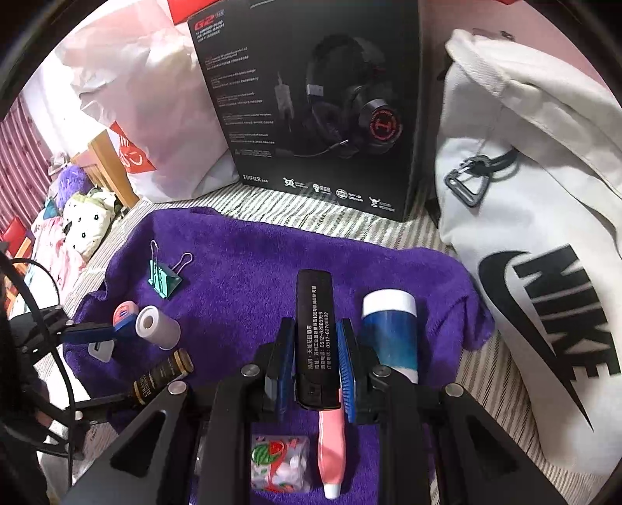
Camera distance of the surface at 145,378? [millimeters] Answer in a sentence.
The surface at 145,378 appears at a camera distance of 143 mm.

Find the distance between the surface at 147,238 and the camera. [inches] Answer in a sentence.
Along the camera's viewing axis, the surface at 147,238 is 9.2 in out.

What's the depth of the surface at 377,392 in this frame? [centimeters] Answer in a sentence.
The camera sees the surface at 377,392 at a depth of 7.1 cm.

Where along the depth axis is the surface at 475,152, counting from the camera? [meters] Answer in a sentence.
The surface at 475,152 appears at a camera distance of 0.130 m.

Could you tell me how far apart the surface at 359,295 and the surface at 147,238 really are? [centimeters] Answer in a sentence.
Measured point to point, the surface at 359,295 and the surface at 147,238 are 24.6 cm apart.

